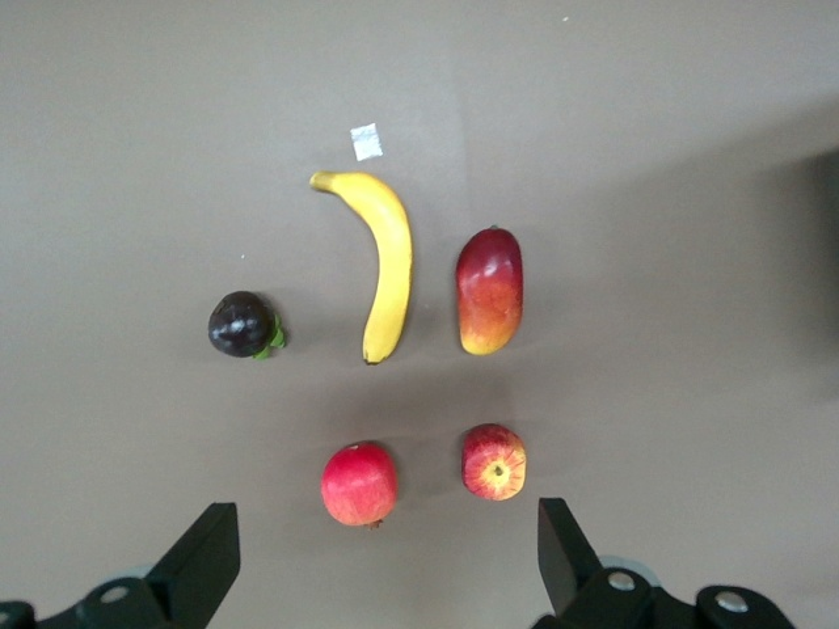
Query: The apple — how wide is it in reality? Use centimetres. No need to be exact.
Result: 6
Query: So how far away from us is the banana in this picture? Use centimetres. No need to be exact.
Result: 47
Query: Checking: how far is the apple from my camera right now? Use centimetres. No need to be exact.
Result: 49
